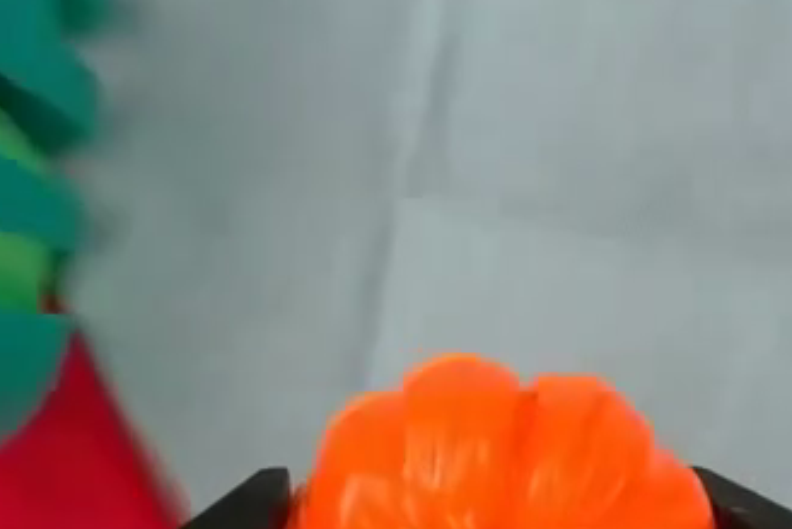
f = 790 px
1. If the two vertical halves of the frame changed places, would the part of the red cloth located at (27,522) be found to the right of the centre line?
Yes
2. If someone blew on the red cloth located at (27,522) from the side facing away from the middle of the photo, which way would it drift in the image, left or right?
Right
